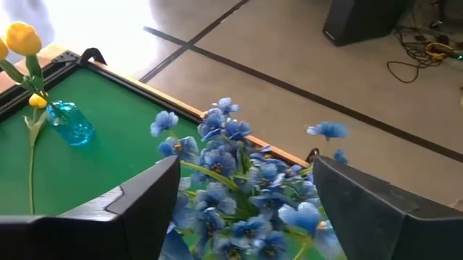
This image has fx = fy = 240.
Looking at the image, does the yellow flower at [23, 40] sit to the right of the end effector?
no
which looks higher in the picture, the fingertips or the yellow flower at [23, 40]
In the picture, the yellow flower at [23, 40] appears higher than the fingertips.
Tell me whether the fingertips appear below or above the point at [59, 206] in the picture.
In the picture, the fingertips are above the point at [59, 206].
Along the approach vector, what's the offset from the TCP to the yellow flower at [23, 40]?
About 209 mm along the axis.
